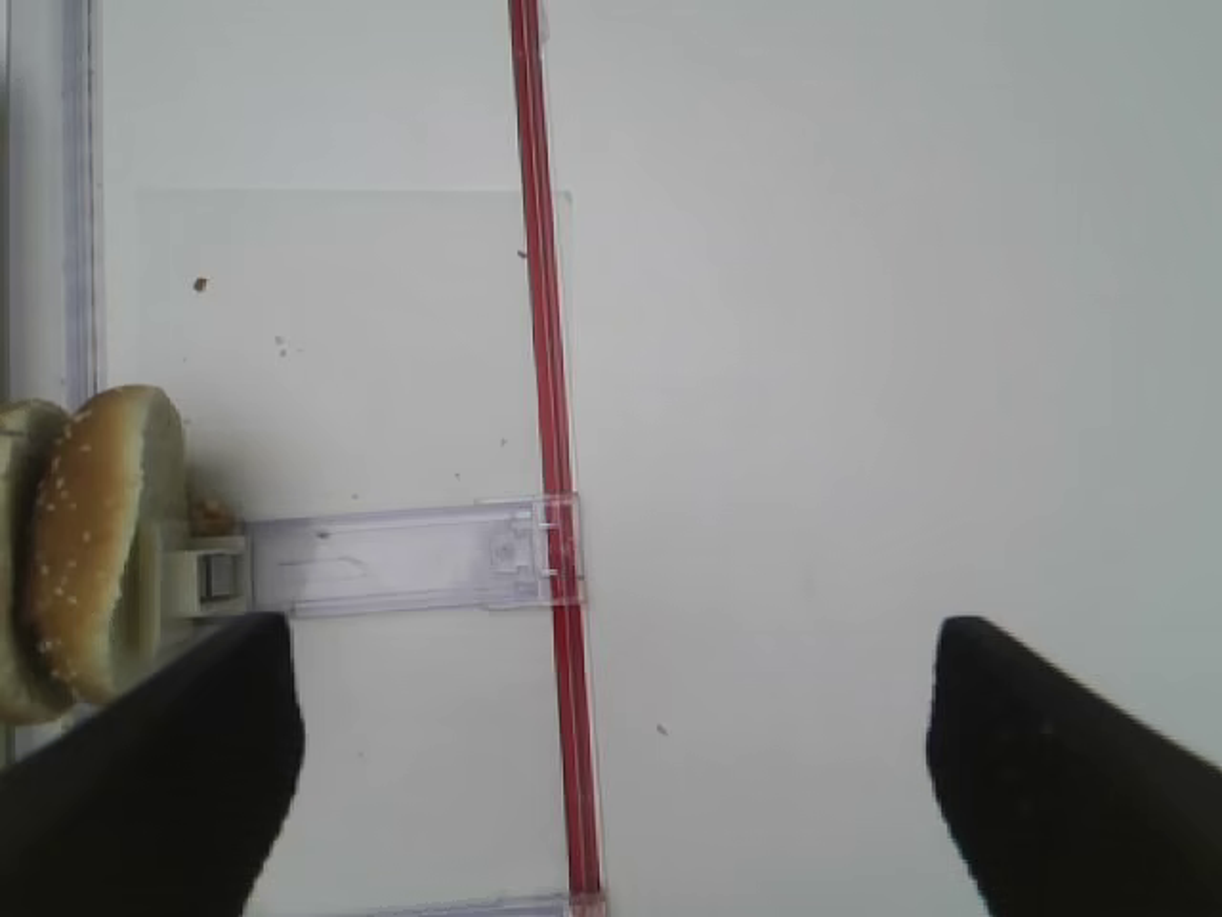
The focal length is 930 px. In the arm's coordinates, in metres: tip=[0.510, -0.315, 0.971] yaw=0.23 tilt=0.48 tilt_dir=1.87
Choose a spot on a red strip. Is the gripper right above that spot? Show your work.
Red strip: pixel (556, 575)
Where the gripper would land: (629, 581)
Gap right in the image ≈ -0.025 m
Gap up in the image ≈ 0.002 m
Image right, in the arm's axes = (cos(yaw), sin(yaw)) = (cos(0.23), sin(0.23)) = (0.974, 0.228)
Image up, in the arm's axes = (-sin(yaw), cos(yaw)) = (-0.228, 0.974)
Move = gap right * image right + gap up * image up = -0.025 * (0.974, 0.228) + 0.002 * (-0.228, 0.974) = (-0.025, -0.004) m
New position = tip + move = (0.510, -0.315) + (-0.025, -0.004) = (0.485, -0.319) m
Length of the move = sqrt((-0.025)^2 + (-0.004)^2) = 0.025 m
Lined up (within 0.02 m)? 0.025 >= 0.02, so no
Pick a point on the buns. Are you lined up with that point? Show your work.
Buns: pixel (96, 537)
Where the gripper would land: (629, 581)
Gap right in the image ≈ -0.135 m
Gap up in the image ≈ 0.016 m
Image right, in the arm's axes = (cos(yaw), sin(yaw)) = (cos(0.23), sin(0.23)) = (0.974, 0.228)
Image up, in the arm's axes = (-sin(yaw), cos(yaw)) = (-0.228, 0.974)
Move = gap right * image right + gap up * image up = -0.135 * (0.974, 0.228) + 0.016 * (-0.228, 0.974) = (-0.135, -0.015) m
New position = tip + move = (0.510, -0.315) + (-0.135, -0.015) = (0.375, -0.330) m
Length of the move = sqrt((-0.135)^2 + (-0.015)^2) = 0.136 m
Lined up (within 0.02 m)? 0.136 >= 0.02, so no
